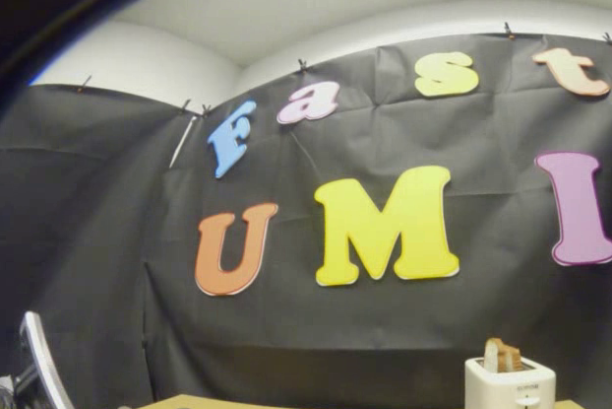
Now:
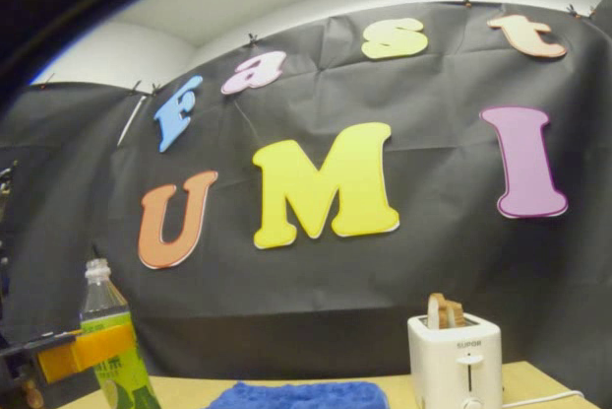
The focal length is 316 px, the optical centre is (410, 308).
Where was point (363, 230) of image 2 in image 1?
[424, 273]
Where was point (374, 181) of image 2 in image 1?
[435, 226]
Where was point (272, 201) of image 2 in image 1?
[334, 239]
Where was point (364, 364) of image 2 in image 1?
[421, 400]
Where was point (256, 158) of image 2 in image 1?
[317, 194]
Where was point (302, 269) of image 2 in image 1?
[363, 308]
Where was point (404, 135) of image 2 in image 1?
[463, 179]
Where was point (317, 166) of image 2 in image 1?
[379, 207]
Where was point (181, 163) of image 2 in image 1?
[238, 191]
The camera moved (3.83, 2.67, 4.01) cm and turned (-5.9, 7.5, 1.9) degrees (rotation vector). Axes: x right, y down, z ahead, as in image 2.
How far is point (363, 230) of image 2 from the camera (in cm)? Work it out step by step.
Match in image 1: (424, 273)
Lens distortion: too large to triangulate
Estimated depth: about 65.2 cm
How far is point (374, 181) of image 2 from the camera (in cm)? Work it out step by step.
Match in image 1: (435, 226)
Lens distortion: too large to triangulate
Estimated depth: about 64.2 cm
